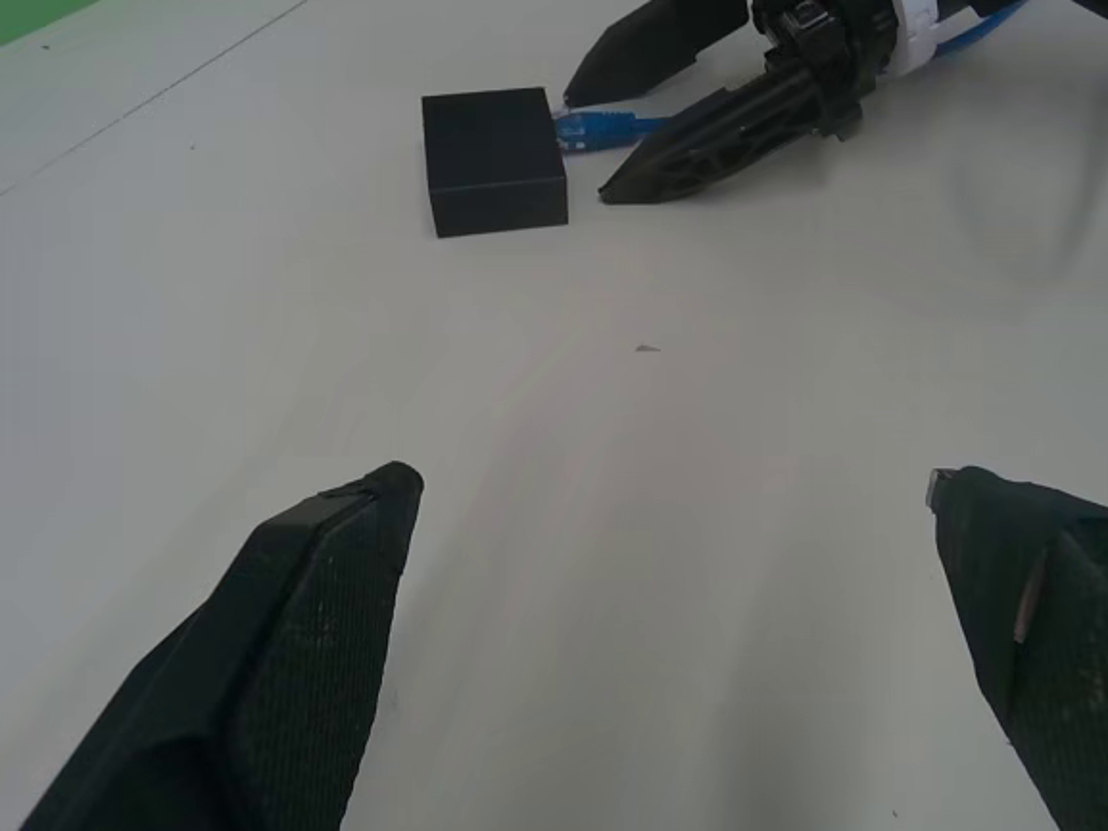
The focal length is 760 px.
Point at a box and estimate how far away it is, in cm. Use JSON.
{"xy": [494, 156], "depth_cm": 26.4}
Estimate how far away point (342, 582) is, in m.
0.077
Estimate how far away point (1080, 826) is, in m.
0.071
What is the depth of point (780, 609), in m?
0.183
